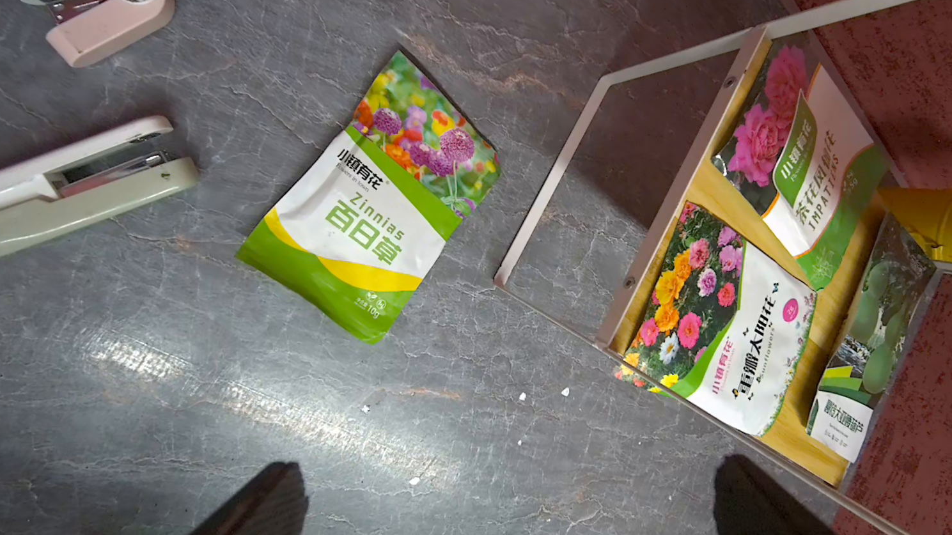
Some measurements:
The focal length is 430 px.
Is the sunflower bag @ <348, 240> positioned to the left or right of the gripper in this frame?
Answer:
left
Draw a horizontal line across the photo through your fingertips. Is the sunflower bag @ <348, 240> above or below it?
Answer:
above
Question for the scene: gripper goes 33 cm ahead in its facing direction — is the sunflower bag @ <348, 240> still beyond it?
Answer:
nope
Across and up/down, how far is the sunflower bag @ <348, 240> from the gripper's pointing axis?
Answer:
left 11.7 cm, down 5.8 cm
